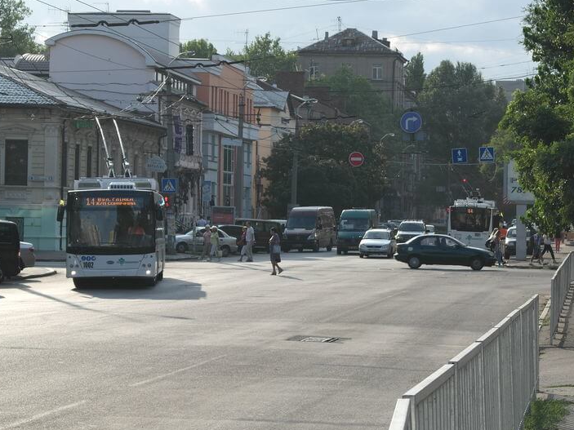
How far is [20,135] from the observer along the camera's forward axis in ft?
201

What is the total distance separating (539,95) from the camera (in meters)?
22.5

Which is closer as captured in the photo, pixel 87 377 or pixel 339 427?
pixel 339 427

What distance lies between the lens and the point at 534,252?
61.2m

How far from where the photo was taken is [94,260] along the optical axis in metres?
35.4

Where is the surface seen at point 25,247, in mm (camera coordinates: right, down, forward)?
(-9767, 1218, 45830)

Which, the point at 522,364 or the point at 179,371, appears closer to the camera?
the point at 522,364

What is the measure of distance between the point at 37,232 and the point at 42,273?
57.9 feet

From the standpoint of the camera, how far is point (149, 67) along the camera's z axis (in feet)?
258

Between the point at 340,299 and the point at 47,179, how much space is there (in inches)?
1320

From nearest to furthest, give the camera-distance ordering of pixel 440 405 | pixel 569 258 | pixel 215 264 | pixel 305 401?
pixel 440 405, pixel 305 401, pixel 569 258, pixel 215 264

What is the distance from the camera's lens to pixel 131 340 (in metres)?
19.2

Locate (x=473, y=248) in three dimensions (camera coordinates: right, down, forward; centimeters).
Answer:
(790, 142, 5101)

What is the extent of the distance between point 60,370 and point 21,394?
2294 millimetres

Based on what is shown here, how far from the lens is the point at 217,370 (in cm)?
1538

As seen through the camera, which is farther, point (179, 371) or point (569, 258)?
point (569, 258)

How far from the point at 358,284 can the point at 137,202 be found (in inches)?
291

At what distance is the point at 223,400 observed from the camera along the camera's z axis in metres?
12.6

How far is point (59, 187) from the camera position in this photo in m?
61.8

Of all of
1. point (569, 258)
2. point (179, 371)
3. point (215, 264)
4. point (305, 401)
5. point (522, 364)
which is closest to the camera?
point (522, 364)

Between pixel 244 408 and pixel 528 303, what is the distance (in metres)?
3.02

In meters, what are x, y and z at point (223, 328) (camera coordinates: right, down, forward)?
(-1.14, 2.04, 21.85)

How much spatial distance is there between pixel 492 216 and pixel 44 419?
59.8m
